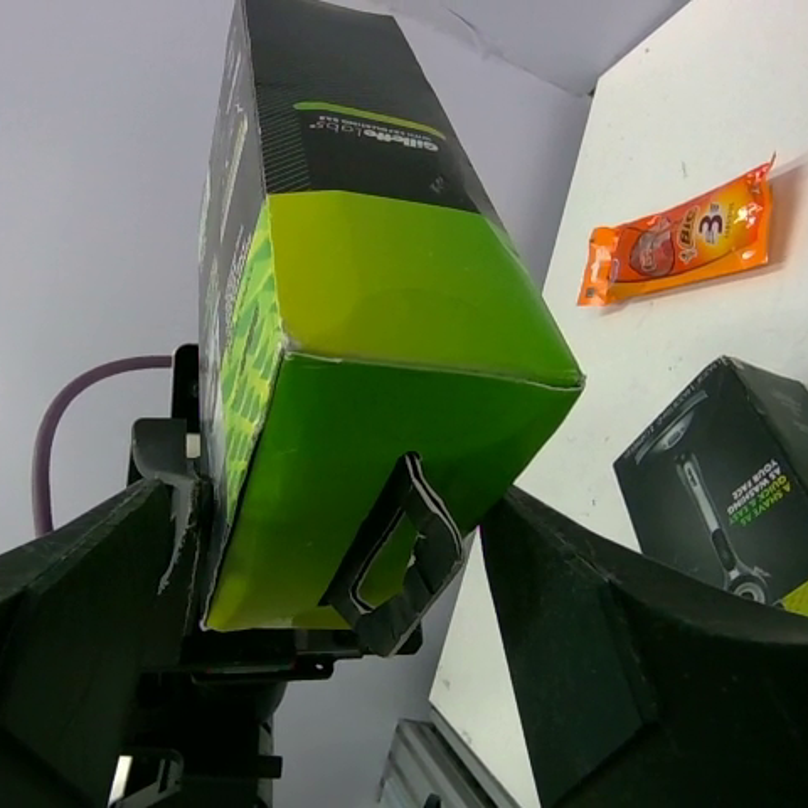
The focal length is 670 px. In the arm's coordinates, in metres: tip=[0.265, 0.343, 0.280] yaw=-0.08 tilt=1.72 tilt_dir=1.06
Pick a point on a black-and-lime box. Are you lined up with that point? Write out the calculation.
Black-and-lime box: at (744, 489)
Where the gripper would land if lowered straight down: (311, 485)
Error right in the image ≈ -0.012 m (measured in the arm's xy plane; from this camera angle, the point appears right of the landing spot)
Error up in the image ≈ 0.139 m
Image right, in the arm's axes = (cos(yaw), sin(yaw)) = (cos(-0.08), sin(-0.08)) = (0.997, -0.080)
Image up, in the arm's axes = (-sin(yaw), cos(yaw)) = (0.080, 0.997)
Move = error right × image right + error up × image up = -0.012 × (0.997, -0.080) + 0.139 × (0.080, 0.997) = (-0.001, 0.140) m
New position = tip + move = (0.265, 0.343) + (-0.001, 0.140) = (0.264, 0.483) m
Distance to move = √((-0.001)² + 0.140²) = 0.140 m
Lined up (within 0.02 m)? 0.140 ≥ 0.02, so no
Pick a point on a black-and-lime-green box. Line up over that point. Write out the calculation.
Black-and-lime-green box: at (379, 329)
Where the gripper would land if lowered straight down: (311, 485)
Error right in the image ≈ 0.048 m
Error up in the image ≈ -0.031 m (measured in the arm's xy plane; from this camera angle, the point appears above the landing spot)
Image right, in the arm's axes = (cos(yaw), sin(yaw)) = (cos(-0.08), sin(-0.08)) = (0.997, -0.080)
Image up, in the arm's axes = (-sin(yaw), cos(yaw)) = (0.080, 0.997)
Move = error right × image right + error up × image up = 0.048 × (0.997, -0.080) + (-0.031) × (0.080, 0.997) = (0.045, -0.035) m
New position = tip + move = (0.265, 0.343) + (0.045, -0.035) = (0.310, 0.308) m
Distance to move = √(0.045² + (-0.035)²) = 0.057 m
Lined up before moving (within 0.02 m)? 0.057 ≥ 0.02, so no
